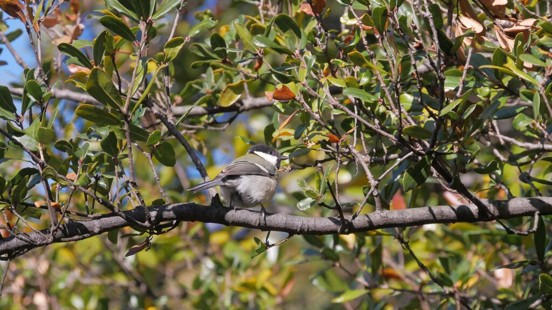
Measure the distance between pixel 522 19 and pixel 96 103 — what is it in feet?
11.0

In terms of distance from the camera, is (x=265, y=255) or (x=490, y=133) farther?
(x=265, y=255)

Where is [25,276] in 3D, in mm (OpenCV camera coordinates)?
(-2209, 1075, 8656)

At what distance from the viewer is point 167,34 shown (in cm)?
1252

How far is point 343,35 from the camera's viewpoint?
5.68 m

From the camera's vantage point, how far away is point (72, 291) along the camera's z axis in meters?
8.98

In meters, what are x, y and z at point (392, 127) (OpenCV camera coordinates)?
(0.62, -0.15, 5.18)

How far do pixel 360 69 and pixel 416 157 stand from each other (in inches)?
20.5

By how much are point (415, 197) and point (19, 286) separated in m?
4.52

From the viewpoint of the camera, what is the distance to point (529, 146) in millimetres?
4445

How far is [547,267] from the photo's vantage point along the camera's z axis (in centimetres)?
495

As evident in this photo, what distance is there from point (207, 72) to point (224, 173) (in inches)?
27.0

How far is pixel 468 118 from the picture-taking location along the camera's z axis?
4.29 metres

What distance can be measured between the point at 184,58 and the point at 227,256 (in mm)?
5072

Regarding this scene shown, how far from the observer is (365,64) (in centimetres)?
431

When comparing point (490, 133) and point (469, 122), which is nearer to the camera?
point (469, 122)

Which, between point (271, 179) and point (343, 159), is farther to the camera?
point (271, 179)

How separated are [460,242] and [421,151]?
374 centimetres

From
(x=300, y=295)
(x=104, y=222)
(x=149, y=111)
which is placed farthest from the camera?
(x=300, y=295)

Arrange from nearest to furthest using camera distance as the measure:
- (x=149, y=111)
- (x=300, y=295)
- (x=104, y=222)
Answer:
(x=104, y=222)
(x=149, y=111)
(x=300, y=295)

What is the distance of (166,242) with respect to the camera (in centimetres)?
838

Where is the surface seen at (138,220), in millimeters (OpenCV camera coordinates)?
(-567, 273, 4066)

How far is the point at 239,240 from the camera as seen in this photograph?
10.6 meters
